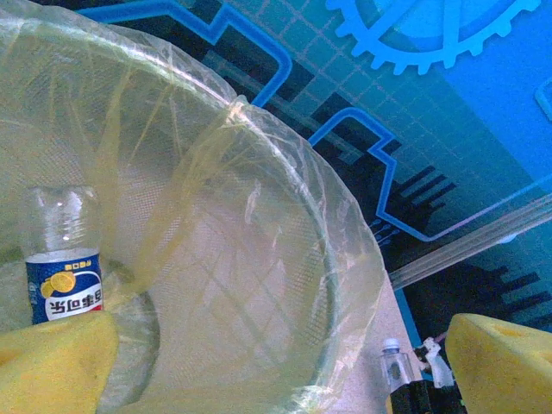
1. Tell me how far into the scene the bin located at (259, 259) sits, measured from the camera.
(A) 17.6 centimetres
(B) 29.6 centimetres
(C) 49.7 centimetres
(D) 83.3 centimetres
(B)
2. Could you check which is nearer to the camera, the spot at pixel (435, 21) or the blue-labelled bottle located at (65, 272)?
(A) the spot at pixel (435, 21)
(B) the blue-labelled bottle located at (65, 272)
(B)
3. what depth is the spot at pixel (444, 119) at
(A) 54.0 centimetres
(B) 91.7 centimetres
(A)
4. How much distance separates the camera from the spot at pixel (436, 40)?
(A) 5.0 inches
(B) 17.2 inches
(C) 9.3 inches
(B)
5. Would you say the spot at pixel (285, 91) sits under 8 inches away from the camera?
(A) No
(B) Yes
(A)
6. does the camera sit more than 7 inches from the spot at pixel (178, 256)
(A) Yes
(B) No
(A)
